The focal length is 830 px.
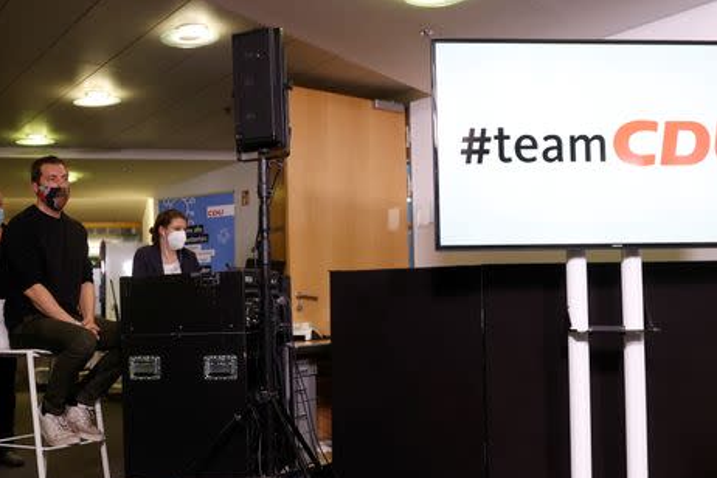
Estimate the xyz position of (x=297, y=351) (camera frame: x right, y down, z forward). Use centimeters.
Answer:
(-32, 58, 422)

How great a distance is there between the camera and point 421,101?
278 inches

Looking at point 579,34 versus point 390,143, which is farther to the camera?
point 390,143

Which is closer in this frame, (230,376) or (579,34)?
(230,376)

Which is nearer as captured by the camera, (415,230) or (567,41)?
(567,41)

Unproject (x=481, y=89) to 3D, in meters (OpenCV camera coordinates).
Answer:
(0.47, -0.57, 3.29)

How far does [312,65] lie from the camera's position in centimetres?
600

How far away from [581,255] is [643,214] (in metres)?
0.27

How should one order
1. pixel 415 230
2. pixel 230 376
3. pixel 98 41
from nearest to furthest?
pixel 230 376
pixel 98 41
pixel 415 230

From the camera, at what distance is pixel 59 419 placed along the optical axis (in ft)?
11.6

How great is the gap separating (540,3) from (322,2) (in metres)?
1.25

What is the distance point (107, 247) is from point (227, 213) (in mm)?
1731

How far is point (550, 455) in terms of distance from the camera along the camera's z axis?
3521mm

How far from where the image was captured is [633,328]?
3.30 meters

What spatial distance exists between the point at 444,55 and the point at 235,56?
2.66 feet

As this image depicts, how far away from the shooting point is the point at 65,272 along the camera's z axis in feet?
12.0

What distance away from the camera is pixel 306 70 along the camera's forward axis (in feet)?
20.1

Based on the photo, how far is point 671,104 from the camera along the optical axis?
3.39 m

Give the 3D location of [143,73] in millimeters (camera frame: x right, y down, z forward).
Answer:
(-1597, -1224, 6118)

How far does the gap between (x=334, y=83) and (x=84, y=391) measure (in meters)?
3.58

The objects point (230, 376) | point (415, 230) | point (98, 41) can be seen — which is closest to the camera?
point (230, 376)

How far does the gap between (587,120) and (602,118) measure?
0.06m

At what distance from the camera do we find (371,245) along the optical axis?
6.71 metres
